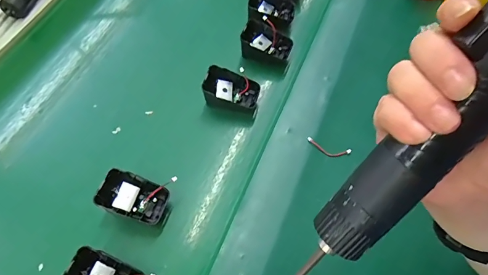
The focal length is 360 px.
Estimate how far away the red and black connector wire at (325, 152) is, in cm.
42.5
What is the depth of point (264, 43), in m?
0.469
